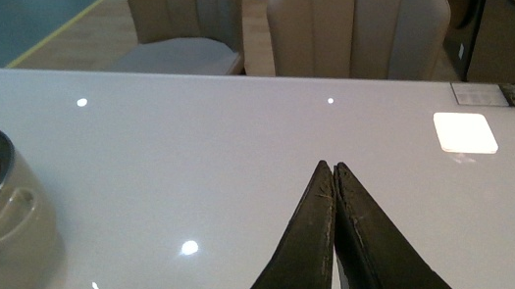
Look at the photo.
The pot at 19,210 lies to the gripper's left.
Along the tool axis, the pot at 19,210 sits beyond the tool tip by 194 millimeters.
